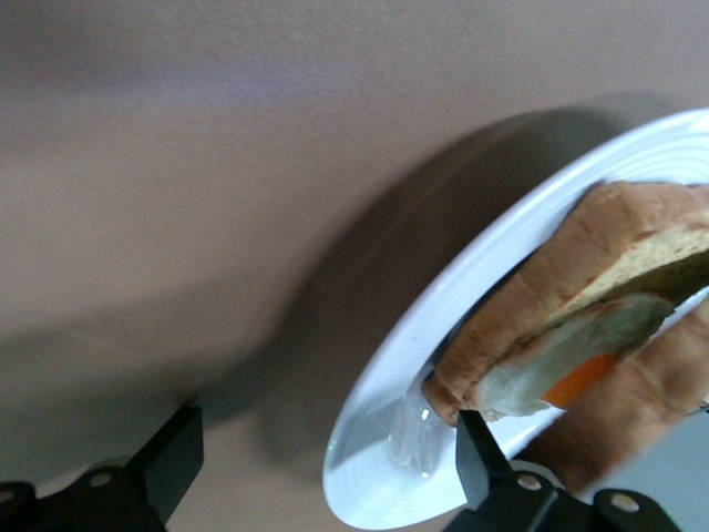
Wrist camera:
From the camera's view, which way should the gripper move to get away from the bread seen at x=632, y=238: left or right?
Left.
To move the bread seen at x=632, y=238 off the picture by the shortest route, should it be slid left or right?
Right.
